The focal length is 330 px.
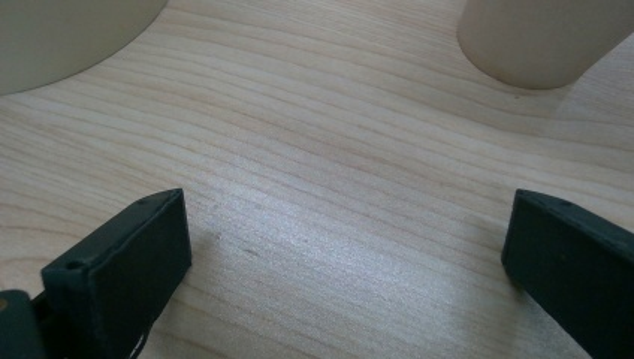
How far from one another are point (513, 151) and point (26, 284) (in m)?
0.17

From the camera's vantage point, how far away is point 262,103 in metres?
0.12

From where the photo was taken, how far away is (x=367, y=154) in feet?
0.38

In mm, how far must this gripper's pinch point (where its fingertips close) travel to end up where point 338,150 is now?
17

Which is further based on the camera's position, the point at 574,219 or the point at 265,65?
the point at 265,65

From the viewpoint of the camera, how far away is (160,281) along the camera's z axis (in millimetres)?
71

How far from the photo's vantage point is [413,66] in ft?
0.43

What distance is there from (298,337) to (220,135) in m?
0.07

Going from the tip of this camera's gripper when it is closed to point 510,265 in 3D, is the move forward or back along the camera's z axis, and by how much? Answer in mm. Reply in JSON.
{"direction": "back", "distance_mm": 20}

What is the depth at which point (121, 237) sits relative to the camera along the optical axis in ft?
0.20

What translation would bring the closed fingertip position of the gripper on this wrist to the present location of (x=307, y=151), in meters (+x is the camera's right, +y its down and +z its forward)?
(-0.012, -0.016, 0.004)

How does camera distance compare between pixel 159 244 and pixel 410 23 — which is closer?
pixel 159 244

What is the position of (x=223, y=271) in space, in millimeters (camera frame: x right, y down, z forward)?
(-28, 28, 99)

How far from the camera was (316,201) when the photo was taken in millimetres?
108

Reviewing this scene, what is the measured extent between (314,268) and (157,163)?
0.07 metres

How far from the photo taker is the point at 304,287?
0.317 feet

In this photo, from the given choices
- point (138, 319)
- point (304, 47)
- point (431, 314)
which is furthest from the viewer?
point (304, 47)

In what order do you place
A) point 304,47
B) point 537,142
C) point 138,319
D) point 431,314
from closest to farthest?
point 138,319, point 431,314, point 537,142, point 304,47

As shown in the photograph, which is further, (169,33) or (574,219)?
(169,33)

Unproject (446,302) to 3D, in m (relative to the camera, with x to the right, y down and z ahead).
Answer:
(0.038, 0.036, 0.094)

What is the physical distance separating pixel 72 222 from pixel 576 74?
0.609 ft

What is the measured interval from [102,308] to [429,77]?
128 millimetres

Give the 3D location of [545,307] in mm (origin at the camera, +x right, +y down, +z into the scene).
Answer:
(52, 29, 73)

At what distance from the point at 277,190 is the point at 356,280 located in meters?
0.04

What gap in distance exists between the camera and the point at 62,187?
111 millimetres

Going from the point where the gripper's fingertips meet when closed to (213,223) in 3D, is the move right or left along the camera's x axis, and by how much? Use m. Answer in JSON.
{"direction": "left", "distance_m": 0.042}

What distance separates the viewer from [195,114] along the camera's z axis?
0.12 m
